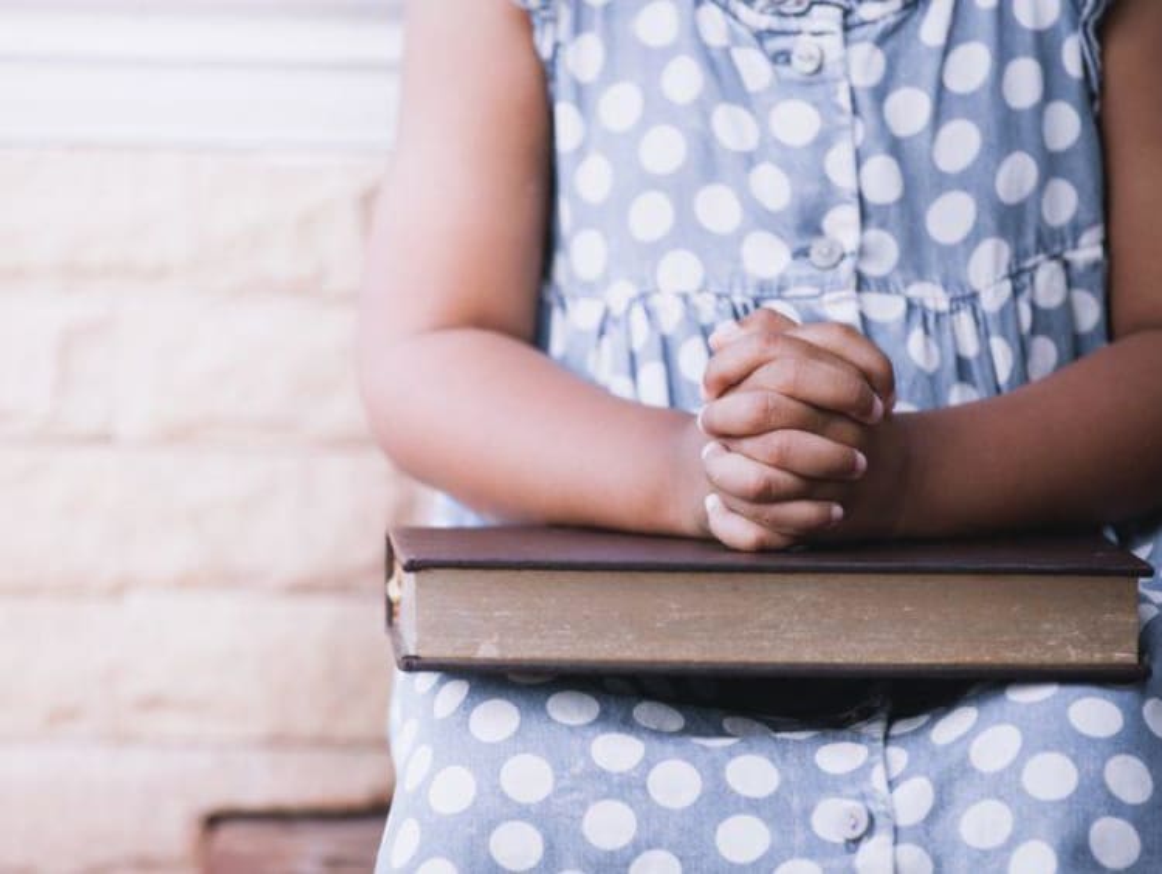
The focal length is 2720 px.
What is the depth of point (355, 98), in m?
1.067
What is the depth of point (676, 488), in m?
0.842
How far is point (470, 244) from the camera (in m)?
0.946
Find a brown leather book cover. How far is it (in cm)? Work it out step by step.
Location: (722, 557)
Opposite edges: (388, 544), (1150, 569)
Span in the image = √((1150 − 388)² + (569 − 544)²) = 762 px
Actual span ≈ 22.0 cm
Depth = focal length × actual span / span in the image = 2720 × 22.0 / 762 = 78.5 cm
